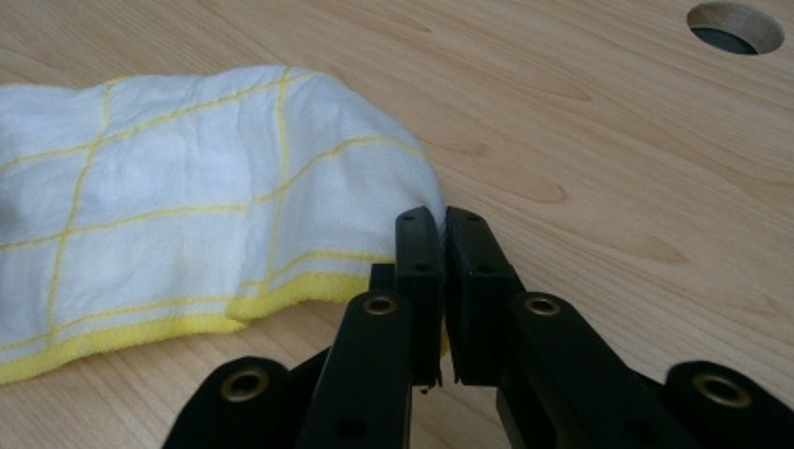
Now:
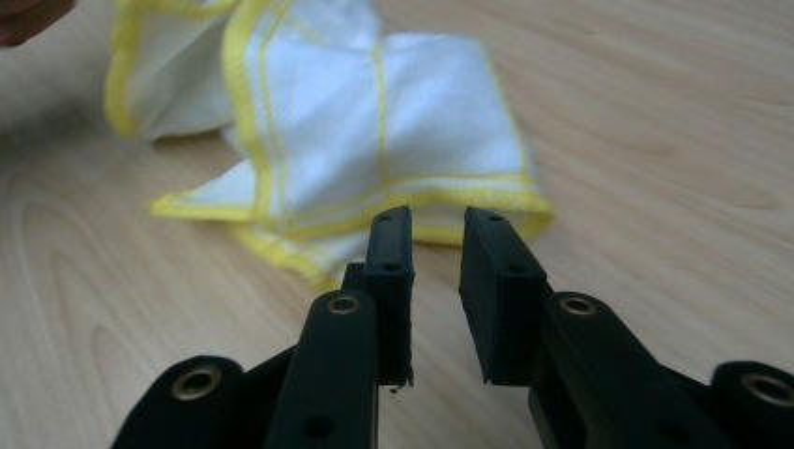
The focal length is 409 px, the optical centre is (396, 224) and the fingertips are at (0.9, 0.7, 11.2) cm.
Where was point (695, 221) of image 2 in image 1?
[497, 220]
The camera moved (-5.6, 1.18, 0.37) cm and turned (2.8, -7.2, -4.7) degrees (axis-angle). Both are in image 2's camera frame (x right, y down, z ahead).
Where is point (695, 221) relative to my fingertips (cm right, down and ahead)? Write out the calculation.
Match in image 1: (497, 220)
Lens distortion: small
With the camera's turn undone = (497, 220) rotated by (-2.8, 7.2, 4.7) degrees = (553, 251)
Disparity in x = 553 - 695 = -142 px
Pixels from centre = 553 - 396 = 157 px
Depth = (focal length × move right - pixels from centre × move ahead) / disparity = (409 × (-5.6) - 157 × 0.37) / (-142) = (-2290.4 - 58.09) / (-142) = -2348.49 / (-142) = 16.5 cm
Right of the camera = (x - centre x) × depth / focal length = (695 - 396) × 16.5 / 409 = 12.1 cm
Down from the camera = (y - centre y) × depth / focal length = (221 - 224) × 16.5 / 409 = -0.1 cm
Offset = (right, down, depth) - fingertips = (12.1, -0.1, 16.5) - (0.9, 0.7, 11.2) = (11.2, -0.8, 5.3) cm
Between the fingers? no
